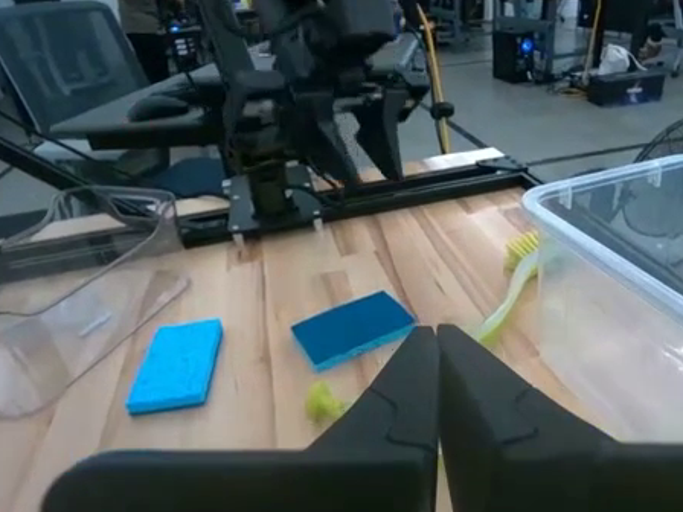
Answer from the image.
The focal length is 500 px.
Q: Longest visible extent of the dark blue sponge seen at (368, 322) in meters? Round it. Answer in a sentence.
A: The true length of the dark blue sponge seen at (368, 322), not its pixel size, is 0.10m.
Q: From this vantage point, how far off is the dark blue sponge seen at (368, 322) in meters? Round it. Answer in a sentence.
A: Along the camera's viewing axis, the dark blue sponge seen at (368, 322) is 0.48m out.
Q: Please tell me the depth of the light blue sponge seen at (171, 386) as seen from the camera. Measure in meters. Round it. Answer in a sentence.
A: The distance between the lens and the light blue sponge seen at (171, 386) is 0.41m.
